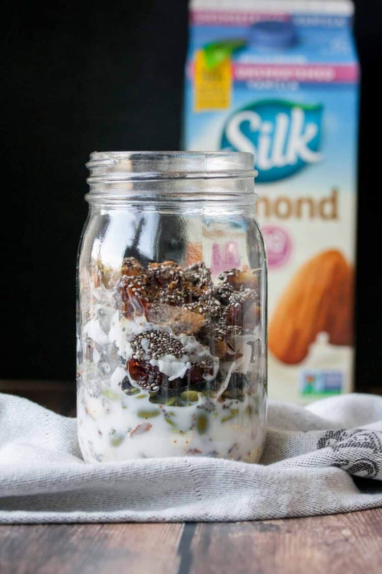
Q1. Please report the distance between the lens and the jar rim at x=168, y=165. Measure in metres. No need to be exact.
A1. 0.56 metres

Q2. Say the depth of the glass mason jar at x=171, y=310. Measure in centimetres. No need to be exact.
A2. 55 centimetres

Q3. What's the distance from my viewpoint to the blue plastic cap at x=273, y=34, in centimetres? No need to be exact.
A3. 83 centimetres

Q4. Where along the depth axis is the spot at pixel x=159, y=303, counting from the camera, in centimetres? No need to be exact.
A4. 55 centimetres

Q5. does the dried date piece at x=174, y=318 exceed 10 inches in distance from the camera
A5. yes

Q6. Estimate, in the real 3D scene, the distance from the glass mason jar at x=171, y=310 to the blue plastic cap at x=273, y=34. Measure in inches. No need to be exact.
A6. 13 inches

